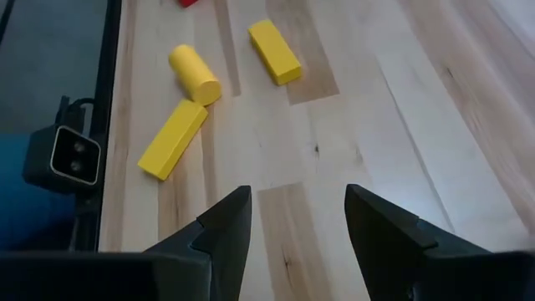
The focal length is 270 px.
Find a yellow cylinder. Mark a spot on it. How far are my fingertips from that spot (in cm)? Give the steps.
Where the fingertips would meet: pixel (298, 198), depth ≈ 10.9 cm
Yellow cylinder: pixel (199, 82), depth ≈ 24.4 cm
Ahead = object depth − fingertip depth = 24.4 − 10.9 = 13.5 cm
Right of the fingertips ≈ -7.5 cm
Down from the fingertips ≈ -8.1 cm
Total distance = √(ahead² + right² + down²) = √(13.5² + (-7.5)² + (-8.1)²) = 17.4 cm
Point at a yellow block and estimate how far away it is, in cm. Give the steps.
Pixel: (159, 160)
Edges: (150, 173), (196, 103)
Apparent size = √((196 − 150)² + (173 − 103)²) = 84 px
Real size ≈ 7.4 cm
Distance = focal length × real size / apparent size = 270 × 7.4 / 84 = 23.8 cm
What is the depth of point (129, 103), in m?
0.28
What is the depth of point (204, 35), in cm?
30.8
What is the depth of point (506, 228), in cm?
18.2
